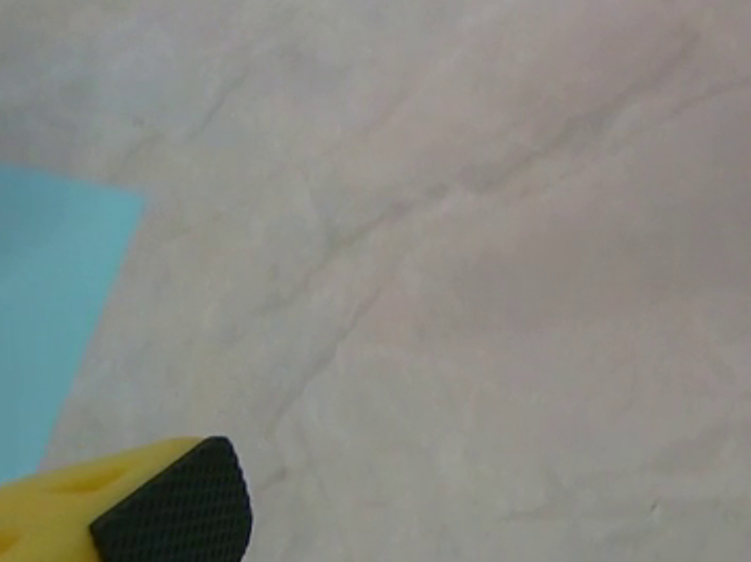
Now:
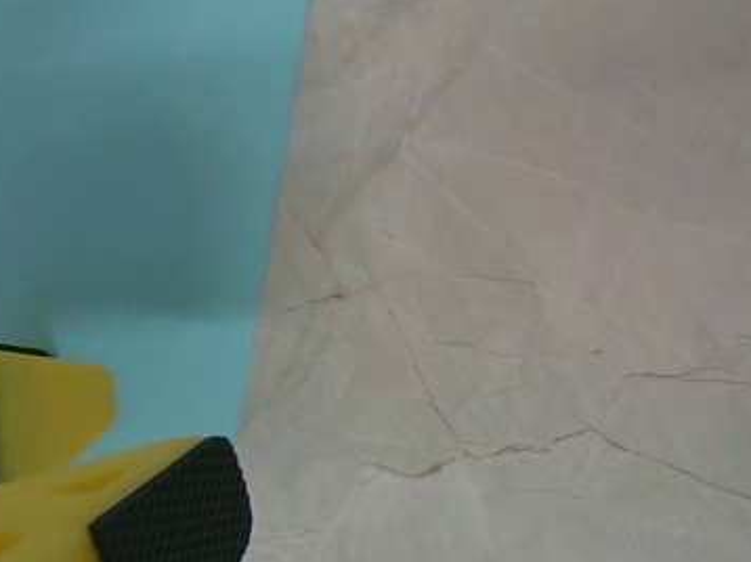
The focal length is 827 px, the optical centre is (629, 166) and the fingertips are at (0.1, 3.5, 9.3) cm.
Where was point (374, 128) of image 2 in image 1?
[317, 338]
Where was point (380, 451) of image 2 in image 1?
out of view
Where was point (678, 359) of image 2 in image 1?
[534, 501]
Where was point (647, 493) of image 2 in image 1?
out of view
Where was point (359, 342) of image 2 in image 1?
[296, 514]
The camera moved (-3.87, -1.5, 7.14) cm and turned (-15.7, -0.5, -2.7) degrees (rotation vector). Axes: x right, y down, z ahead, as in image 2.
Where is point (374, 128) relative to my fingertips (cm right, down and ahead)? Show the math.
In image 1: (317, 338)
Lens distortion: small
Without the rotation = (317, 338) rotated by (15.7, 0.5, 2.7) degrees = (328, 94)
Shift in x = 328 − 374 = -46 px
Pixels from centre = 328 − 629 = -301 px
Depth = (focal length × move right − pixels from centre × move ahead) ÷ shift = (827 × (-3.87) − (-301) × 7.14) ÷ (-46) = (-3200.49 − (-2149.14)) ÷ (-46) = -1051.35 ÷ (-46) = 22.9 cm
Right of the camera = (x − centre x) × depth ÷ focal length = (374 − 629) × 22.9 ÷ 827 = -7.1 cm
Down from the camera = (y − centre y) × depth ÷ focal length = (128 − 166) × 22.9 ÷ 827 = -1.1 cm
Offset = (right, down, depth) − fingertips = (-7.1, -1.1, 22.9) − (0.1, 3.5, 9.3) = (-7.2, -4.6, 13.6) cm
Would closing now pinch that exact spot? no
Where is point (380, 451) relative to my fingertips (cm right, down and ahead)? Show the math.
In image 1: out of view, so can't triangulate
Depth by eye ≈ 21.2 cm
Right of the camera = (x − centre x) × depth ÷ focal length = (380 − 629) × 21.2 ÷ 827 = -6.4 cm
Down from the camera = (y − centre y) × depth ÷ focal length = (451 − 166) × 21.2 ÷ 827 = 7.3 cm
Offset = (right, down, depth) − fingertips = (-6.4, 7.3, 21.2) − (0.1, 3.5, 9.3) = (-6.5, 3.8, 11.9) cm
Would closing now pinch that exact spot? no
